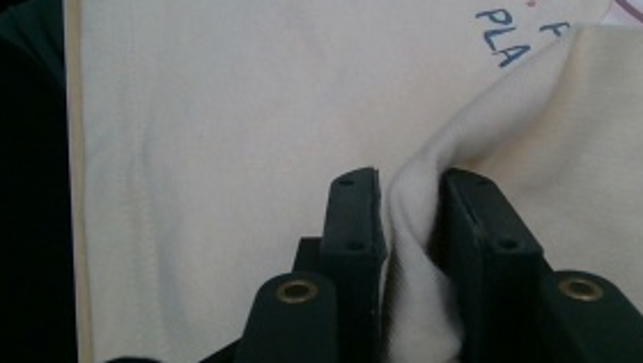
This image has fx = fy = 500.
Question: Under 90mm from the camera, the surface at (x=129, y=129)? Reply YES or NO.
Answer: NO.

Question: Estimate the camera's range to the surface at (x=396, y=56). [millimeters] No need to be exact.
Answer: Roughly 155mm.

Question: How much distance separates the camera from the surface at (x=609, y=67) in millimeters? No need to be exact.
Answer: Roughly 134mm.

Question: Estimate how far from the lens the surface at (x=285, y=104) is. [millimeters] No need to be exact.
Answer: Roughly 153mm.

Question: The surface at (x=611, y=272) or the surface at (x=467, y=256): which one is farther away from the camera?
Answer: The surface at (x=611, y=272).

